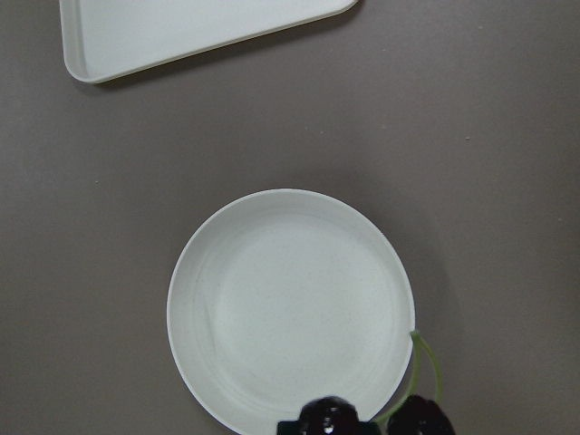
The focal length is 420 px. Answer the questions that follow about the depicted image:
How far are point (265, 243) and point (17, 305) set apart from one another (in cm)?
26.3

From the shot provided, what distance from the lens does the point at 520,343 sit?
0.315 metres

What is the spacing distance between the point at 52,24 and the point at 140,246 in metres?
0.266

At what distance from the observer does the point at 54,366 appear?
39.9cm

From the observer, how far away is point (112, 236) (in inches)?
15.81

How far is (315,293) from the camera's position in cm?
34.9

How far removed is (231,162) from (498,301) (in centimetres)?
25.1

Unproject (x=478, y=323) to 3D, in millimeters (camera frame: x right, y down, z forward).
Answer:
(144, 83, 323)

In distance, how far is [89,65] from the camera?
1.406 ft

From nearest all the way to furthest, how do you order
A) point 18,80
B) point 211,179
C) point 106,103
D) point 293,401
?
point 293,401 → point 211,179 → point 106,103 → point 18,80

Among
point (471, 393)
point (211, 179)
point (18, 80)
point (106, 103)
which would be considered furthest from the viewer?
point (18, 80)

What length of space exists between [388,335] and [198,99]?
0.891ft

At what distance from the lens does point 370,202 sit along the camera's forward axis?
35.2cm

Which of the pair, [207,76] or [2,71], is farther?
[2,71]

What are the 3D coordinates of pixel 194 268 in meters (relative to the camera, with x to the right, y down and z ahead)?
(-0.083, 0.045, 0.357)

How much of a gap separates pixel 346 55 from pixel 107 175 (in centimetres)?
25.4

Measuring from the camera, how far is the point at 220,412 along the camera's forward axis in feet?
1.102

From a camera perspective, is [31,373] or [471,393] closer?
[471,393]

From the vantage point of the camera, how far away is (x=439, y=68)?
1.156 feet

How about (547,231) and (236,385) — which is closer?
(547,231)

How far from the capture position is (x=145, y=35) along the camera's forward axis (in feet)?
1.371

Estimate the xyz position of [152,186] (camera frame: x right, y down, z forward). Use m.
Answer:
(-0.132, -0.028, 0.398)

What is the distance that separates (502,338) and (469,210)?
0.330 feet
